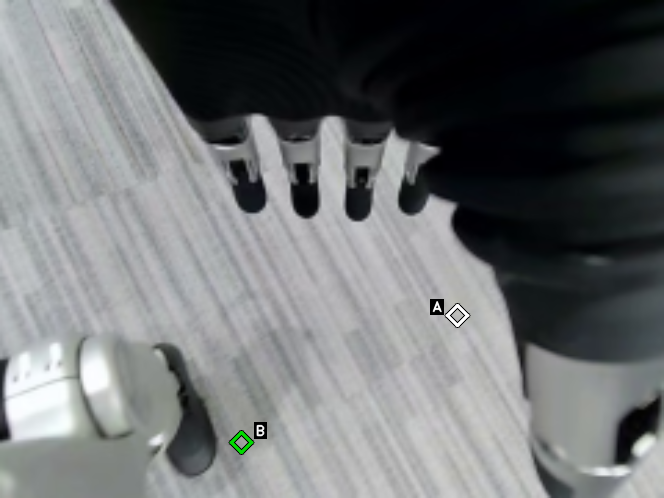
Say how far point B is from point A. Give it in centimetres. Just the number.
39.3
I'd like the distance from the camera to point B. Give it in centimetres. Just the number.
53.2
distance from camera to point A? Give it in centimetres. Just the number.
63.1
